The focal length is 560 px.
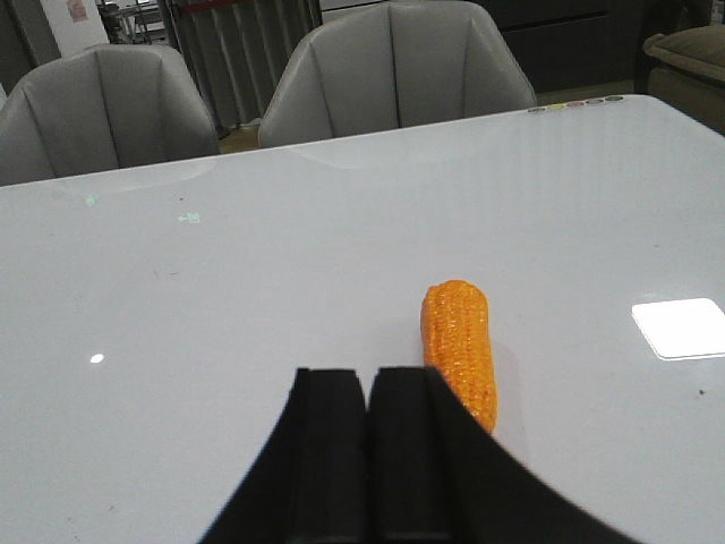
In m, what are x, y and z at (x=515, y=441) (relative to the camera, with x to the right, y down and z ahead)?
(0.089, 0.103, 0.316)

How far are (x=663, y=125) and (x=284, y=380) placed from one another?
589 millimetres

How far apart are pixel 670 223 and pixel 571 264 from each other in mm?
110

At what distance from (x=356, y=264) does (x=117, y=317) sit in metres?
0.221

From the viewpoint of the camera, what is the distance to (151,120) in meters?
1.171

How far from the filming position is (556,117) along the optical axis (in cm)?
78.5

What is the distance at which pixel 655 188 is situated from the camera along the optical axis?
22.11 inches

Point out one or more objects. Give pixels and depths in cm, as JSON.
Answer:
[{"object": "chairs", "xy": [398, 69], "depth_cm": 103.3}, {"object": "corn", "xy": [460, 345], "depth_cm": 33.7}]

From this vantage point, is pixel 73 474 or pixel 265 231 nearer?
pixel 73 474

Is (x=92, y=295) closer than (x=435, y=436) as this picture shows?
No

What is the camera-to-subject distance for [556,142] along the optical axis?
2.332ft

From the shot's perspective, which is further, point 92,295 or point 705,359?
point 92,295

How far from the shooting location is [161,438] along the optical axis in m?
0.362

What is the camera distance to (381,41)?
3.379ft

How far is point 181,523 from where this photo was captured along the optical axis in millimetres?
303

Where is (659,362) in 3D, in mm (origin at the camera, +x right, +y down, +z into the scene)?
(189, 65, 353)

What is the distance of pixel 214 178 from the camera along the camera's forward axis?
2.668 feet

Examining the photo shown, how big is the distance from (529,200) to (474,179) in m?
0.089
